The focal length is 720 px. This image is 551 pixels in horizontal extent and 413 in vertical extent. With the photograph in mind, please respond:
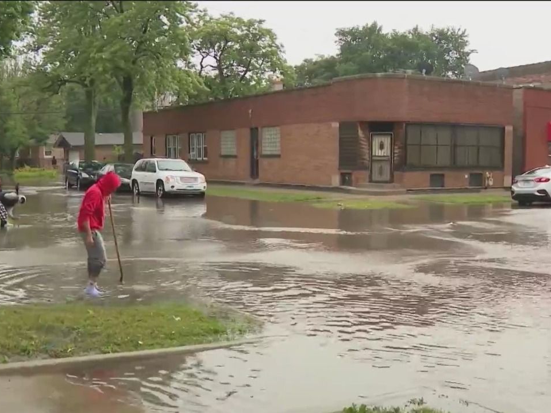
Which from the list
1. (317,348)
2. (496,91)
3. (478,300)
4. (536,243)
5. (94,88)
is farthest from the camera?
(496,91)

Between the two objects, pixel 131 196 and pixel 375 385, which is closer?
pixel 375 385

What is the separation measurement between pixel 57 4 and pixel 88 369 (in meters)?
3.48

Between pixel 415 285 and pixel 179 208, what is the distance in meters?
14.5

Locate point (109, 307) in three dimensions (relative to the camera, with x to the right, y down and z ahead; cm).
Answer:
(-192, 117, 844)

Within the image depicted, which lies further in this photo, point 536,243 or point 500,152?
point 500,152

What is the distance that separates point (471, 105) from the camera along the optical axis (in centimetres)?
3297

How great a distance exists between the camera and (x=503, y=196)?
1138 inches

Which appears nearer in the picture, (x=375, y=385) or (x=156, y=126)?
(x=375, y=385)

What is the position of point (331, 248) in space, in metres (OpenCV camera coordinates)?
(1.10, 0.82, 14.10)

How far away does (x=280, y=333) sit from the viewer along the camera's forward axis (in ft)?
24.6

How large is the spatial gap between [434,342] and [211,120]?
37076mm

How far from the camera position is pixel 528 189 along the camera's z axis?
2457 centimetres

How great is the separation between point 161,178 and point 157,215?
7.48 meters

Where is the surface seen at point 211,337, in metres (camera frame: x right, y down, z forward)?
(-0.63, 1.30, 7.18)

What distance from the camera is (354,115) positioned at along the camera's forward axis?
31058 mm

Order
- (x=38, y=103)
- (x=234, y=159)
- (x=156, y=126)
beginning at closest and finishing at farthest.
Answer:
1. (x=234, y=159)
2. (x=156, y=126)
3. (x=38, y=103)

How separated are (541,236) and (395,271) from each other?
6233 mm

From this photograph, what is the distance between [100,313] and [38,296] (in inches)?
73.0

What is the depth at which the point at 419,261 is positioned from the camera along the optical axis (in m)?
12.4

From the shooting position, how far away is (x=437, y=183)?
32.5 meters

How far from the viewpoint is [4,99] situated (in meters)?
66.4

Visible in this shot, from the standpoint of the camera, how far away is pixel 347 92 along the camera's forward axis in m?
31.4
